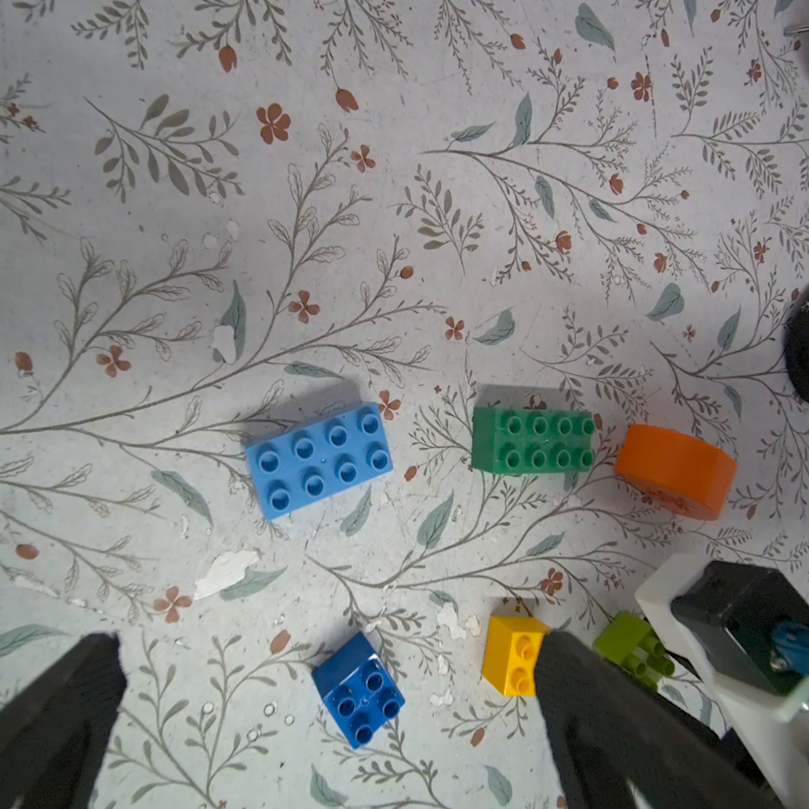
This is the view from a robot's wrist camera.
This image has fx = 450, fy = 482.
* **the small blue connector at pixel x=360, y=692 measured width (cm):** 3
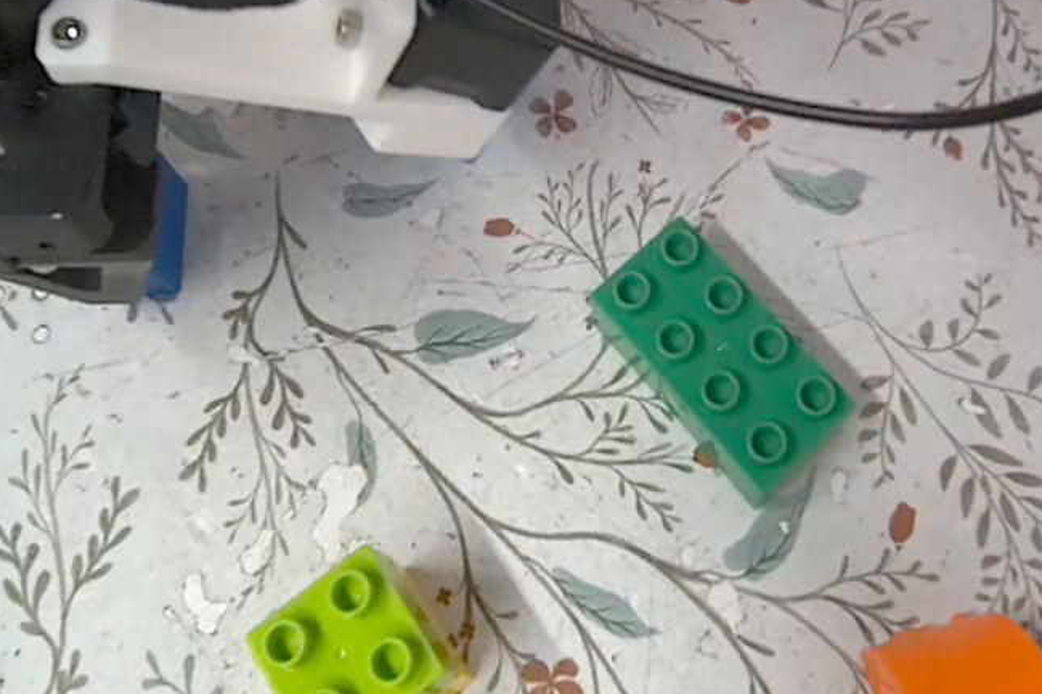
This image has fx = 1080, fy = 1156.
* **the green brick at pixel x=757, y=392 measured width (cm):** 3
